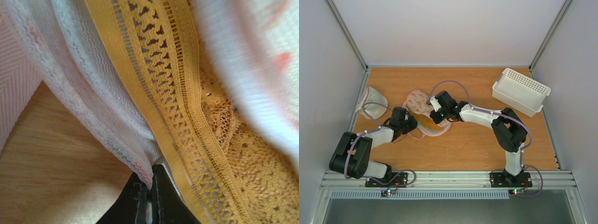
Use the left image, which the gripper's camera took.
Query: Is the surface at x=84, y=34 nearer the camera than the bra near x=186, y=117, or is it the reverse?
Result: The surface at x=84, y=34, by the look of it.
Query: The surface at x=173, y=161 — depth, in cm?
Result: 10.2 cm or so.
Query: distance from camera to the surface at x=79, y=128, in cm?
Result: The depth is 9.2 cm.
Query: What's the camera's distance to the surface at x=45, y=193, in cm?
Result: I'd estimate 8.4 cm.
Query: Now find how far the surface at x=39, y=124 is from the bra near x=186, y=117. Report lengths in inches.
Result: approx 3.0 in
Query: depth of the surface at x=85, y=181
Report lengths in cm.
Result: 9.4 cm.
